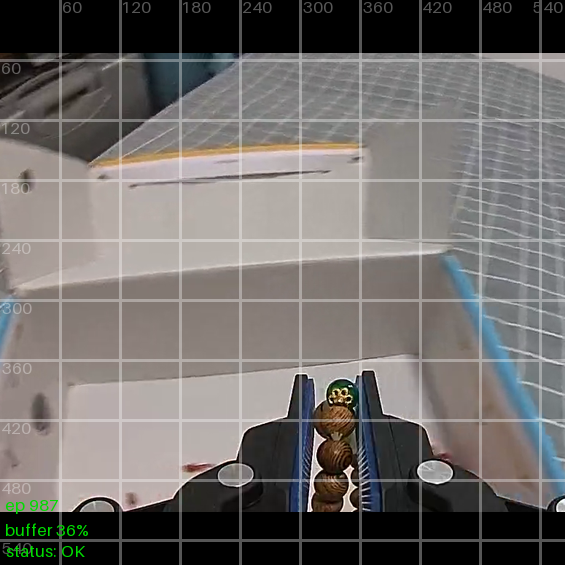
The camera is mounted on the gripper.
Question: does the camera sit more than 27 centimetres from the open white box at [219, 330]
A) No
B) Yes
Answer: B) Yes

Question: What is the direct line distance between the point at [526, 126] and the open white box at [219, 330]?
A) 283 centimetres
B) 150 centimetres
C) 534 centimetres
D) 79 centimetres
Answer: D) 79 centimetres

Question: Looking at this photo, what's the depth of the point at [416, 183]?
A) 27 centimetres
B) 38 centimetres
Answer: B) 38 centimetres

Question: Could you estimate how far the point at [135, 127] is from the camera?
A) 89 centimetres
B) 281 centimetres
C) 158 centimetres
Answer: A) 89 centimetres

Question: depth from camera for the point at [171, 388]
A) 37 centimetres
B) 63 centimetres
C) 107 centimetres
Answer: A) 37 centimetres

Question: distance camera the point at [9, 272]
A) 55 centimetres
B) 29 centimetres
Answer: B) 29 centimetres

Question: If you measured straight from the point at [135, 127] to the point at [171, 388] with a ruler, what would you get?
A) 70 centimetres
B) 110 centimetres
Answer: A) 70 centimetres

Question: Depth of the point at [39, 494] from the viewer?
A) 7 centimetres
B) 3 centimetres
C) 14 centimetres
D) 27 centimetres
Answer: D) 27 centimetres

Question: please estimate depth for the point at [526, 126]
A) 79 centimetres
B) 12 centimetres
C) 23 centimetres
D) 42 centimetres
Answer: A) 79 centimetres

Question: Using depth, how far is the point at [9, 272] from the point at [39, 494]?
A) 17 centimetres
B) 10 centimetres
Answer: A) 17 centimetres

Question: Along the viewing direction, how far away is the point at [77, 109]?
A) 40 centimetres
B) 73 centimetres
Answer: B) 73 centimetres

